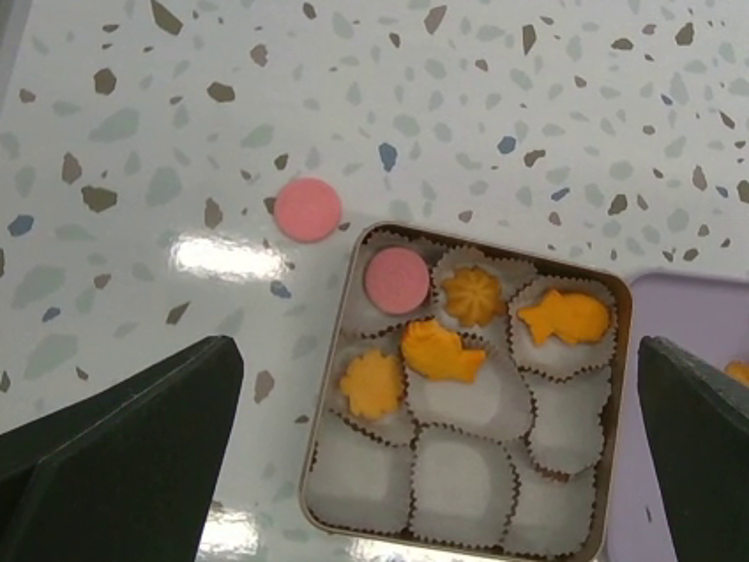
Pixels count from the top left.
(1) Tapping the orange fish-shaped cookie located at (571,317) on its right edge sends it which way, away from the centre or toward the centre of the image? Answer in JSON.
Solution: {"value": "toward the centre"}
(2) If a tool sweeps the orange fish-shaped cookie rightward in the camera image, does the orange fish-shaped cookie get closer to the pink disc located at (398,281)? Answer in JSON.
Solution: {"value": "no"}
